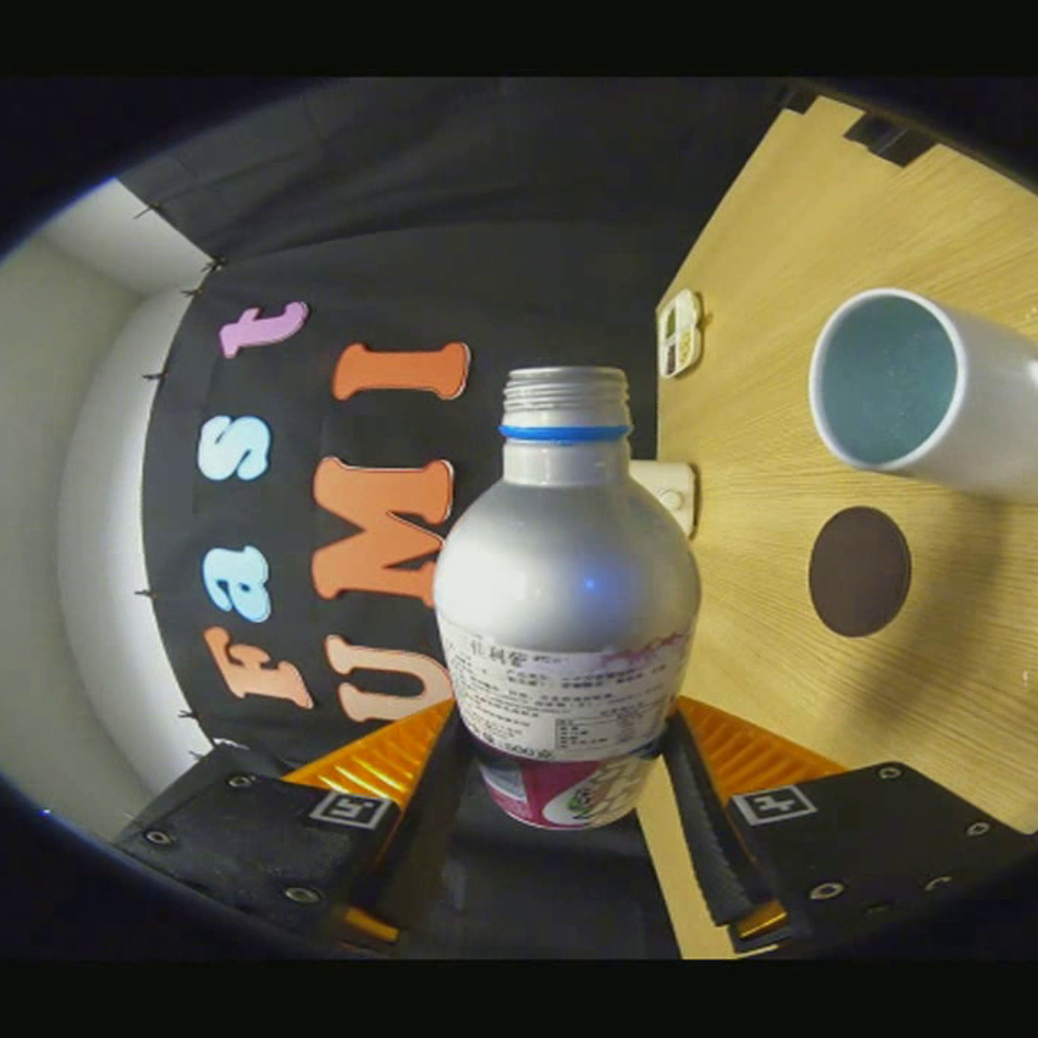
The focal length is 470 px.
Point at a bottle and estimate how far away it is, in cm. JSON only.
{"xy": [567, 571], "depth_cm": 8.6}
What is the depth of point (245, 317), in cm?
73.6
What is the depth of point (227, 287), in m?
0.725
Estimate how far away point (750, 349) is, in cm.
34.1
